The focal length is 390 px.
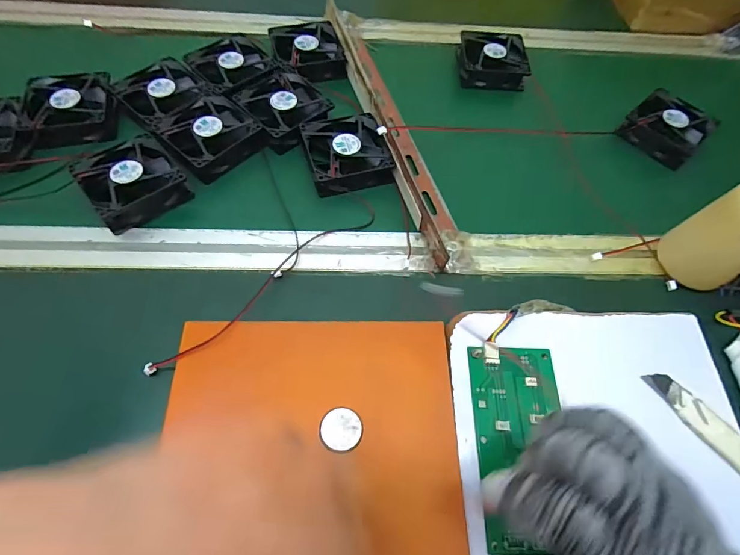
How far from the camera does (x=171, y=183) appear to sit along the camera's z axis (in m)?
0.361

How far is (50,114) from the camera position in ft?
1.301

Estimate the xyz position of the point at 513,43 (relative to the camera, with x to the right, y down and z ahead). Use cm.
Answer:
(18.2, -29.7, 49.7)

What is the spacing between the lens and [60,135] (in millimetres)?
394

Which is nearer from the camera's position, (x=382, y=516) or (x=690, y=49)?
(x=382, y=516)

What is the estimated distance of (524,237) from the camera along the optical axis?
382mm

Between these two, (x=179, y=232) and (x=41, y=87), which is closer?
(x=179, y=232)

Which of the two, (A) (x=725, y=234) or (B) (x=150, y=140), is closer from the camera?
(A) (x=725, y=234)

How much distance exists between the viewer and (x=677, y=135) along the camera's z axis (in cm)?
43.9

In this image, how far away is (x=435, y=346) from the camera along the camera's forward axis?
303 mm

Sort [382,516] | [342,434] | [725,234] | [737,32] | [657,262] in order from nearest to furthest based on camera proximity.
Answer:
1. [382,516]
2. [342,434]
3. [725,234]
4. [657,262]
5. [737,32]

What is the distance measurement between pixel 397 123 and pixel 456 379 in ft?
0.955

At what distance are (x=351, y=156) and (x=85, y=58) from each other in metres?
0.576

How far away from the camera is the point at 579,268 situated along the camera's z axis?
1.219ft

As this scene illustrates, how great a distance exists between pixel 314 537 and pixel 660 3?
71.8 cm

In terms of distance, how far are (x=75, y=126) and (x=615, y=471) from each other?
520mm

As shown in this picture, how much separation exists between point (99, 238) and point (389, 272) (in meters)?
0.267

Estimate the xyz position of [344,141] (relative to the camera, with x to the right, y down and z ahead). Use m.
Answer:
(-0.026, -0.138, 0.398)

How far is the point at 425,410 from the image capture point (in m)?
0.279

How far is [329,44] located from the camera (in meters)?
0.482

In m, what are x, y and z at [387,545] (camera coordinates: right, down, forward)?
(0.011, 0.160, 0.235)

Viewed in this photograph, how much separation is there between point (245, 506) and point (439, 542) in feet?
0.492

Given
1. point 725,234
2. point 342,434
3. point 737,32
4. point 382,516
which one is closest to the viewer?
point 382,516
